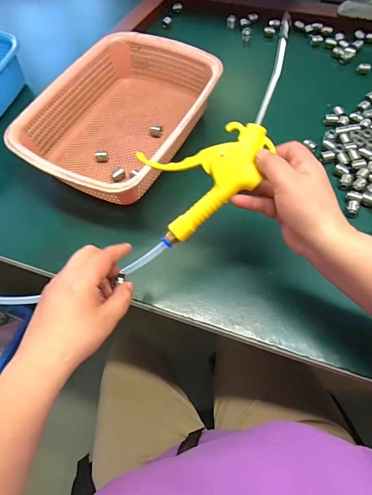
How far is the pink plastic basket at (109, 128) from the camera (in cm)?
50.2
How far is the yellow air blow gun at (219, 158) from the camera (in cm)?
33.5
